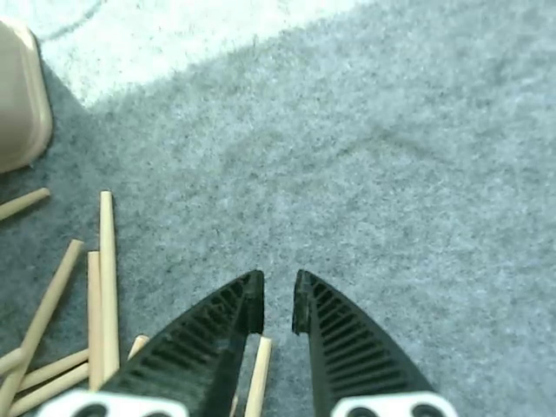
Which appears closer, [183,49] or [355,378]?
[355,378]

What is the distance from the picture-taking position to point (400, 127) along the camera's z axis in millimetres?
155

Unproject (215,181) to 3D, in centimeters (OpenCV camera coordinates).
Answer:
(-3.0, -1.2, 16.2)

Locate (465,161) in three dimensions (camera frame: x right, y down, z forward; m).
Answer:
(0.068, -0.018, 0.151)

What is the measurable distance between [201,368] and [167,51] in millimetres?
139

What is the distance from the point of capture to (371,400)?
7.5cm

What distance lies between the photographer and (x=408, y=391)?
7.9cm

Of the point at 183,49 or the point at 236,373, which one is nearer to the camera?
the point at 236,373

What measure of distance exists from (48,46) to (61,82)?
0.066ft

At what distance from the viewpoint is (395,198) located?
152 mm

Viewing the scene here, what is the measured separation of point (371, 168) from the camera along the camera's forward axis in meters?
0.155

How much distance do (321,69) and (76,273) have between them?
5.22 inches

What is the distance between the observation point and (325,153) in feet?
0.517

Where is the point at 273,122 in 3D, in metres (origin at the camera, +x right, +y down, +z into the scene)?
(-0.006, -0.036, 0.162)

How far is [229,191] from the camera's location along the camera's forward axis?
0.160 metres

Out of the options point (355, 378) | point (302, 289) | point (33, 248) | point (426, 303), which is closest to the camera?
point (355, 378)

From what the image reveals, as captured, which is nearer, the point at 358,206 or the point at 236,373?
the point at 236,373

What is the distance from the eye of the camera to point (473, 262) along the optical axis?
5.74 inches

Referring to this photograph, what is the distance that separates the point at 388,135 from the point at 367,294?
63 millimetres

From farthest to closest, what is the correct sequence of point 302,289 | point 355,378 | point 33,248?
point 33,248 > point 302,289 > point 355,378

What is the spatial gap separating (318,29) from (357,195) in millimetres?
72

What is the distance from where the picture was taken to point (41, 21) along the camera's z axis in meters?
0.183

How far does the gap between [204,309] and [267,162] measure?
0.073 meters
